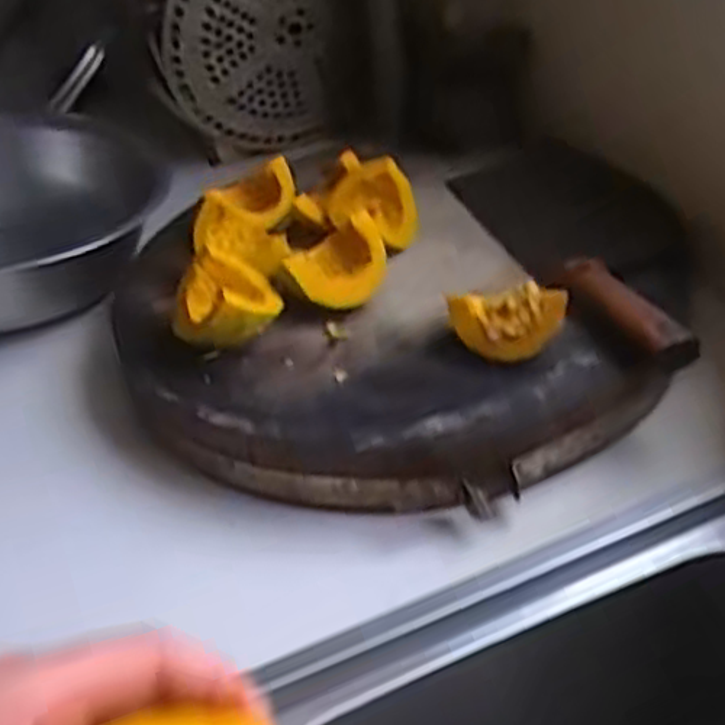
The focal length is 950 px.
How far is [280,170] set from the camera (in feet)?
2.404

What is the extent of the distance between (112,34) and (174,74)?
0.243 feet

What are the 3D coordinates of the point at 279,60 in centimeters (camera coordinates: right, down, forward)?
(-7.8, -28.2, 88.5)

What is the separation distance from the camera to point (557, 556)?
49.4 centimetres

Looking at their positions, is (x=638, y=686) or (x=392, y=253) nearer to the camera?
(x=638, y=686)

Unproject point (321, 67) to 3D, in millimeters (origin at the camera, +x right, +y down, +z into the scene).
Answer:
(-40, -285, 914)

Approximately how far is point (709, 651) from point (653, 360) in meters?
0.163

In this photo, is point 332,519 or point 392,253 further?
point 392,253

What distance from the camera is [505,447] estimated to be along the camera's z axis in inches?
20.44

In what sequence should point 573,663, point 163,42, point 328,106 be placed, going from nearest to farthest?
point 573,663, point 163,42, point 328,106

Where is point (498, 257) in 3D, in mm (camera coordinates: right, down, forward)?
(100, -77, 696)

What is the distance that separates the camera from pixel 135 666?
285 millimetres

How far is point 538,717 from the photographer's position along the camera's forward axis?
519 millimetres

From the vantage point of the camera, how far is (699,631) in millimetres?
508

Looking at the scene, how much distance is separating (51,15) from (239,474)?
778 mm

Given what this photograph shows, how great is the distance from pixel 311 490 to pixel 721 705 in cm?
26.2

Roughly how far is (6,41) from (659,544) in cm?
93.3

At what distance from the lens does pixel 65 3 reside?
1106 millimetres

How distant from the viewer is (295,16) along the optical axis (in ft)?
2.831

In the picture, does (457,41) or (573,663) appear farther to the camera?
(457,41)

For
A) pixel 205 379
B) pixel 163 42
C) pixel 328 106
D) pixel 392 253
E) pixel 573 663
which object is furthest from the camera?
pixel 328 106

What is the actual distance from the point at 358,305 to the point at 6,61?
0.692 m

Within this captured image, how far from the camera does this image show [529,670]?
49.7 cm
